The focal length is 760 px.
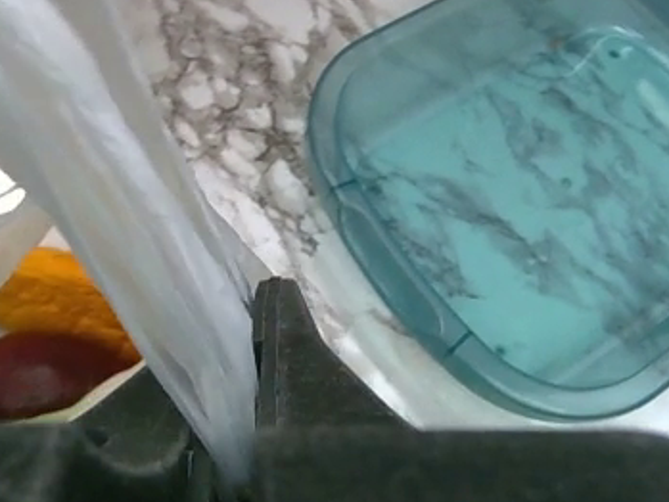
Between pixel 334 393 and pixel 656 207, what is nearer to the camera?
pixel 334 393

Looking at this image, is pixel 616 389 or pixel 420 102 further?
pixel 420 102

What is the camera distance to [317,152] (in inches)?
15.90

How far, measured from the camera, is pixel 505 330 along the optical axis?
47.4 cm

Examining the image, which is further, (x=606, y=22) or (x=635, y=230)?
(x=606, y=22)

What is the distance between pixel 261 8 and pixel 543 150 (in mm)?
227

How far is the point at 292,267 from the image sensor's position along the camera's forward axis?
0.464 m

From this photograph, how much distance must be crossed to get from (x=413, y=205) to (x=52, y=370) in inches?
9.80

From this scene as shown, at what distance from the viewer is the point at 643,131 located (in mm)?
557

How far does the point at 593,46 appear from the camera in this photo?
0.582 m

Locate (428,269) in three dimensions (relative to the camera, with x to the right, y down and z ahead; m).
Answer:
(0.059, 0.011, 0.480)

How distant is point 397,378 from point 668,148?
0.275 metres

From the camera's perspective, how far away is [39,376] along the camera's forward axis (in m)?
0.352

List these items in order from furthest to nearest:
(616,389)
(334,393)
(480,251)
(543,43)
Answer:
1. (543,43)
2. (480,251)
3. (616,389)
4. (334,393)

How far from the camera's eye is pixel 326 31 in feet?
1.781

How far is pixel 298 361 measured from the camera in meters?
0.096

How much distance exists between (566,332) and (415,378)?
0.343ft

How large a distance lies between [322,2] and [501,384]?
0.321 meters

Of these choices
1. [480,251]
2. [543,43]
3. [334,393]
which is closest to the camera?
[334,393]

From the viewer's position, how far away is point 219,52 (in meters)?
0.518

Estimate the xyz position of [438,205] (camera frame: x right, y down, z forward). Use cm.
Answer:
(6.8, -3.0, 50.1)

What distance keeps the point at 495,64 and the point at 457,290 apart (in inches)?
7.28

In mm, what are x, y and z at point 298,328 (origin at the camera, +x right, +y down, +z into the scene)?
(-5, 11, 110)
